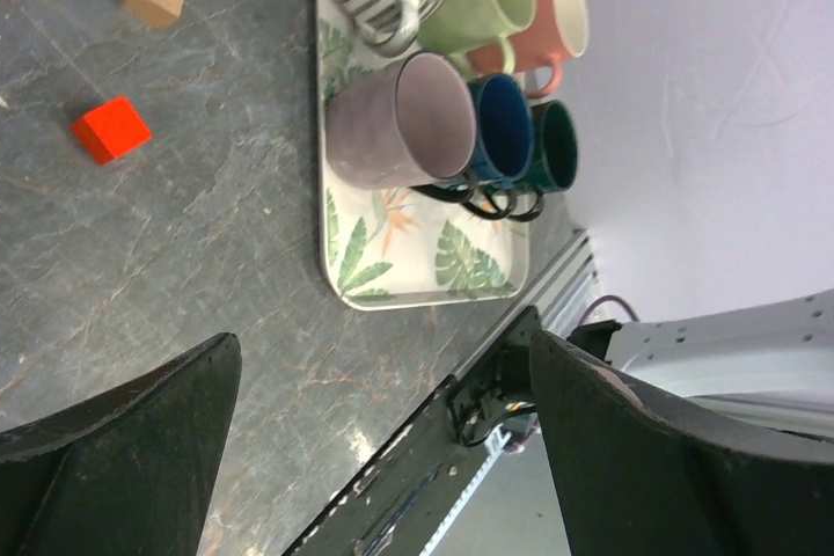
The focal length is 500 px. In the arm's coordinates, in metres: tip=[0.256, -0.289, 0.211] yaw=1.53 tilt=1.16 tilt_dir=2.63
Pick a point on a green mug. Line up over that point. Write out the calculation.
Green mug: pixel (468, 23)
Where the gripper would land: (137, 330)
Error right in the picture ≈ 0.232 m
Error up in the picture ≈ 0.255 m
Picture right, in the arm's axes = (cos(yaw), sin(yaw)) = (cos(1.53), sin(1.53)) = (0.041, 0.999)
Picture up, in the arm's axes = (-sin(yaw), cos(yaw)) = (-0.999, 0.041)
Move = error right * picture right + error up * picture up = 0.232 * (0.041, 0.999) + 0.255 * (-0.999, 0.041) = (-0.245, 0.242) m
Target = tip + move = (0.256, -0.289) + (-0.245, 0.242) = (0.011, -0.047) m
Distance to move = sqrt((-0.245)^2 + 0.242^2) = 0.344 m
Lined up before the move (within 0.02 m)? 0.344 >= 0.02, so no
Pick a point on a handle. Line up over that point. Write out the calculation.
Handle: pixel (549, 87)
Where the gripper would land: (137, 330)
Error right in the picture ≈ 0.332 m
Error up in the picture ≈ 0.225 m
Picture right, in the arm's axes = (cos(yaw), sin(yaw)) = (cos(1.53), sin(1.53)) = (0.041, 0.999)
Picture up, in the arm's axes = (-sin(yaw), cos(yaw)) = (-0.999, 0.041)
Move = error right * picture right + error up * picture up = 0.332 * (0.041, 0.999) + 0.225 * (-0.999, 0.041) = (-0.211, 0.341) m
Target = tip + move = (0.256, -0.289) + (-0.211, 0.341) = (0.045, 0.052) m
Distance to move = sqrt((-0.211)^2 + 0.341^2) = 0.401 m
Lined up before the move (within 0.02 m)? 0.401 >= 0.02, so no
